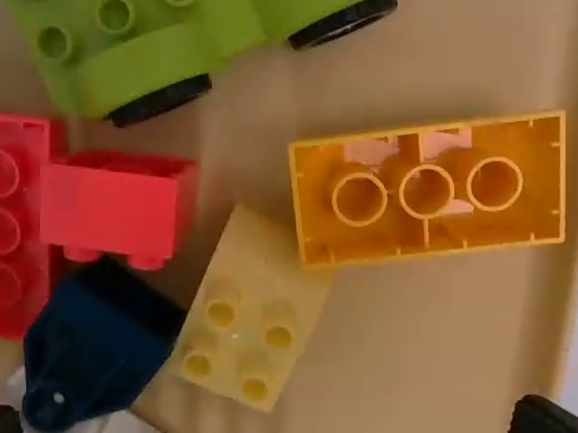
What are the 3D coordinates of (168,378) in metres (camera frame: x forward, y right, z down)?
(0.170, -0.039, 0.053)

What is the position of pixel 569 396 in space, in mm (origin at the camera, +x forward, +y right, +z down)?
(169, 88, 57)

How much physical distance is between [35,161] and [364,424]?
12.7cm

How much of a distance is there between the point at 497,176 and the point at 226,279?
0.241 ft

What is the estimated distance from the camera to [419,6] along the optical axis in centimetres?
14.5

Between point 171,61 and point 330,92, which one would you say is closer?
point 171,61

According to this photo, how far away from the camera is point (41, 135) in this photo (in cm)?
14.0

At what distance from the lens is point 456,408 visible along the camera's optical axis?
0.17m

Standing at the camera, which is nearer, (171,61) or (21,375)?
(171,61)

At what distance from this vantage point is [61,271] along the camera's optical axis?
15.2 centimetres

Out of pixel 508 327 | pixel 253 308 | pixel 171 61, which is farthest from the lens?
pixel 508 327

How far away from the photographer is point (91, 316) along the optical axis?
126mm

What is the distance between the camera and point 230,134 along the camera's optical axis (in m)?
0.15

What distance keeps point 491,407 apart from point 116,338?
0.388 feet

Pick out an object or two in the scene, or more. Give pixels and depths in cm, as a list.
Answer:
- pale yellow brick (249, 294): 14.1 cm
- upturned orange-yellow brick (500, 184): 13.6 cm

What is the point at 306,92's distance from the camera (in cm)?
15.1

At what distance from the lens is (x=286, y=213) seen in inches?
6.21

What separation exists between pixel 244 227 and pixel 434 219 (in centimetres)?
5.0
